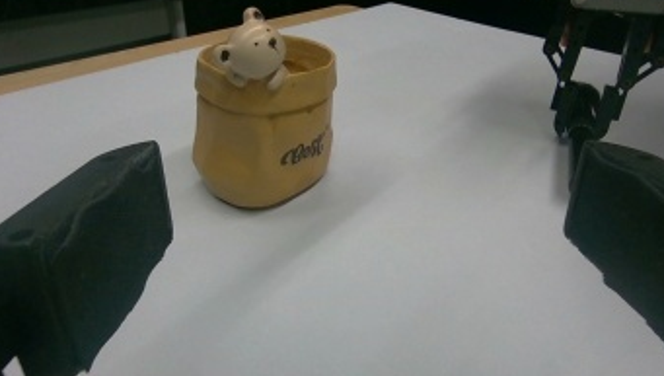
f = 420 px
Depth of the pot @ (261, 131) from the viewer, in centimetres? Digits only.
21.5

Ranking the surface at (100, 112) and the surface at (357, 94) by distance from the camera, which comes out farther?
surface at (357, 94)

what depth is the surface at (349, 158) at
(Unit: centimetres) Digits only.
29.7

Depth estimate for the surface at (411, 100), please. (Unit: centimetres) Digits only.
38.5

